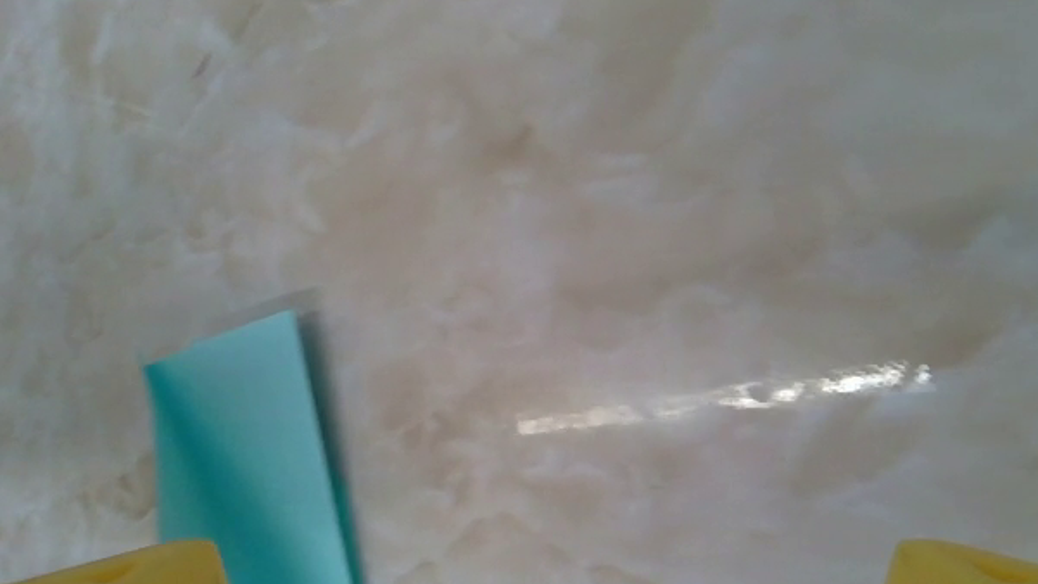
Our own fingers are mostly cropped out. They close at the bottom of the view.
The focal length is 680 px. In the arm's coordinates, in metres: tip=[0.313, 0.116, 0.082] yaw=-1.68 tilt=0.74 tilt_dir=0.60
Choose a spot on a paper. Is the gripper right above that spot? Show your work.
Paper: pixel (247, 481)
Spot straight below the gripper: (718, 493)
Gap right in the picture ~ -0.169 m
Gap up in the picture ~ -0.009 m
Picture right, in the arm's axes = (cos(yaw), sin(yaw)) = (cos(-1.68), sin(-1.68)) = (-0.109, -0.994)
Picture up, in the arm's axes = (-sin(yaw), cos(yaw)) = (0.994, -0.109)
Move = gap right * picture right + gap up * picture up = -0.169 * (-0.109, -0.994) + (-0.009) * (0.994, -0.109) = (0.009, 0.169) m
New position = tip + move = (0.313, 0.116) + (0.009, 0.169) = (0.322, 0.285) m
Distance to move = sqrt(0.009**2 + 0.169**2) = 0.169 m
Lined up (within 0.02 m)? 0.169 >= 0.02, so no
